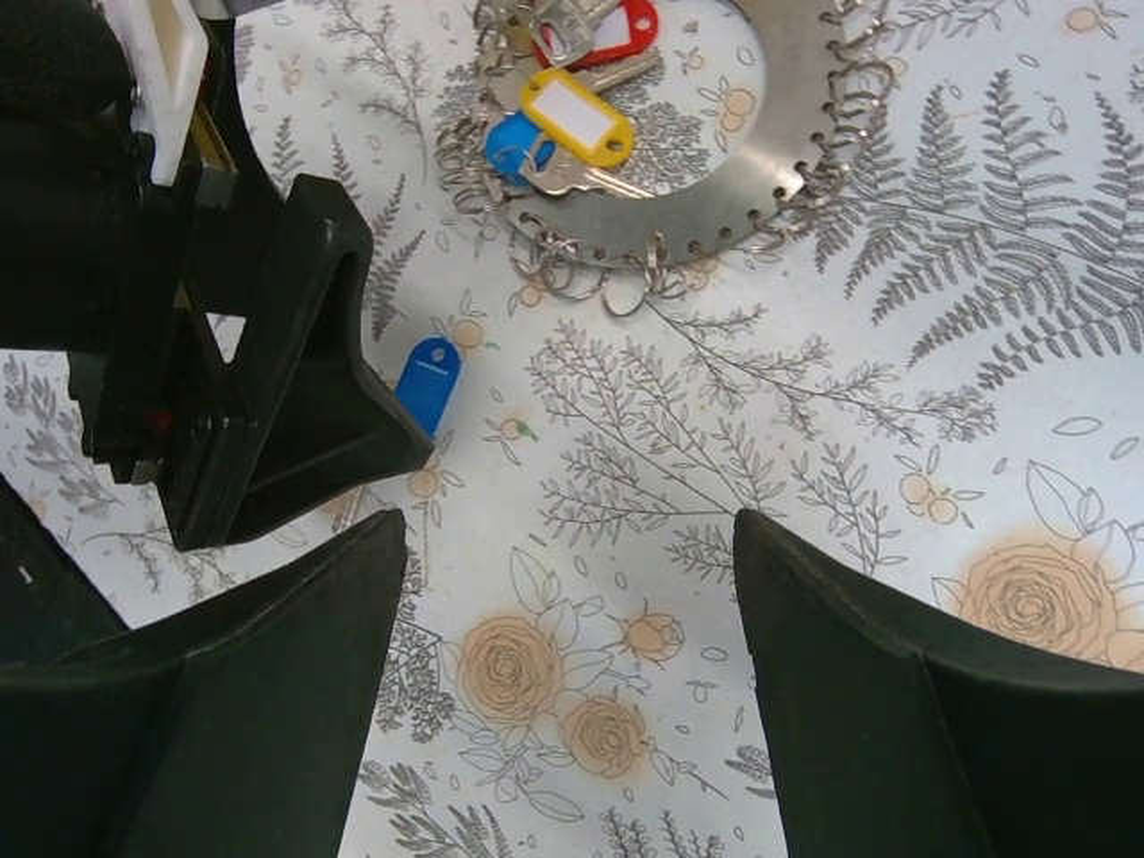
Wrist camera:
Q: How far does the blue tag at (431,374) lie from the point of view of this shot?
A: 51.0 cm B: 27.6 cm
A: B: 27.6 cm
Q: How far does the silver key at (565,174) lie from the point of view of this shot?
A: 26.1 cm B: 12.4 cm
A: A: 26.1 cm
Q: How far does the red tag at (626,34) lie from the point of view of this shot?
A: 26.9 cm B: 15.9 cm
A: A: 26.9 cm
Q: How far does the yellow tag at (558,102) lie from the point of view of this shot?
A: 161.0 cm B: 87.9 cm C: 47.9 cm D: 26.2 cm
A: D: 26.2 cm
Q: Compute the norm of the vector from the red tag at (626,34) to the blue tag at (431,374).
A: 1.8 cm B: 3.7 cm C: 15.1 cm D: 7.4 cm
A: C: 15.1 cm
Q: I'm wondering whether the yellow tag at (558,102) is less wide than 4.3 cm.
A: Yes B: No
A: A: Yes
